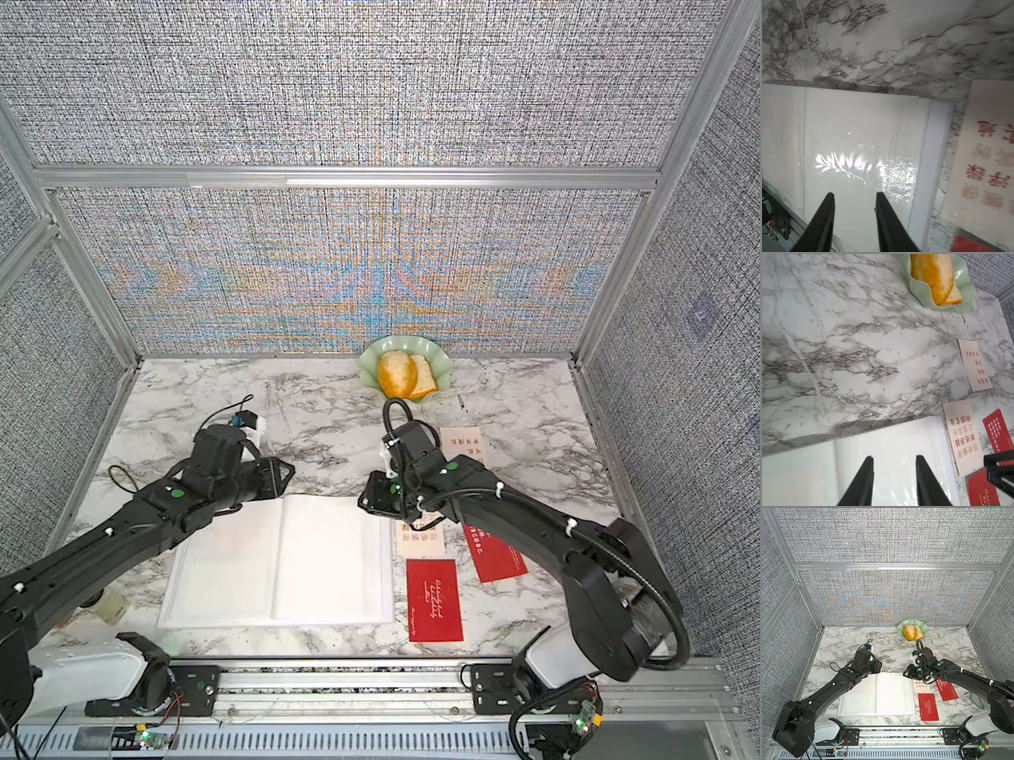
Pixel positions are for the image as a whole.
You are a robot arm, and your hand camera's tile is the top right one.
Q1. What's the z-distance of the cream card seen at [1009, 152] from the camera? Answer in centimeters. Round it. Number only.
A1. 16

Q2. Pixel [842, 195] is it farther from camera than pixel [875, 149]?
A2. Yes

Q3. Okay, pixel [945, 112] versus pixel [836, 91]: which one's closer to the camera?
A3. pixel [945, 112]

Q4. Tell me how far into the scene pixel [1009, 212] sits, measured from the camera. Answer in centimeters. Round it. Number only.
A4. 17

Q5. Depth of pixel [886, 150] from the viewer? Answer in centimeters. Round it. Number only.
A5. 19

